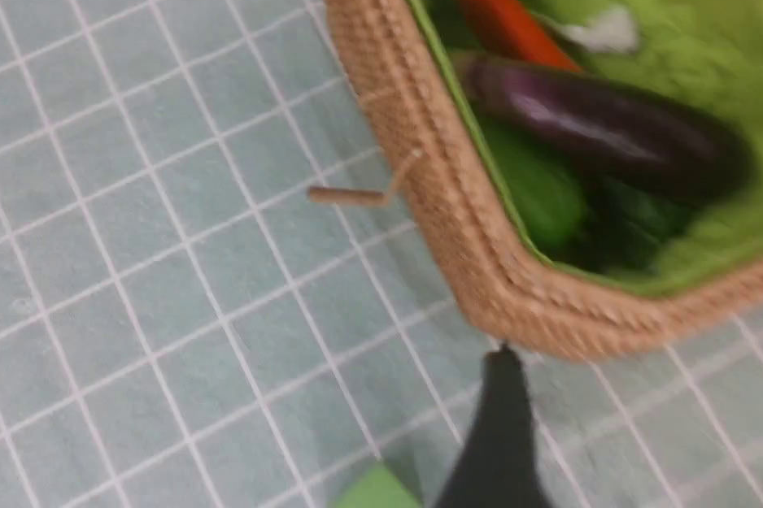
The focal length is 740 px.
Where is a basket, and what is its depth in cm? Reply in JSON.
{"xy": [547, 310], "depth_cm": 26.8}
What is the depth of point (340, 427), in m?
0.377
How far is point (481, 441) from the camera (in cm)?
9.0
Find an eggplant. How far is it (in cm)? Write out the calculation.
Position in the image: (634, 136)
Opposite edges: (584, 173), (611, 82)
Size in the image = sqrt((611 - 584)^2 + (173 - 82)^2) = 95 px
Actual size ≈ 4.4 cm
Distance from the camera = focal length * actual size / size in the image = 740 * 4.4 / 95 = 34.3 cm
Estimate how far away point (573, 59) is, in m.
0.404
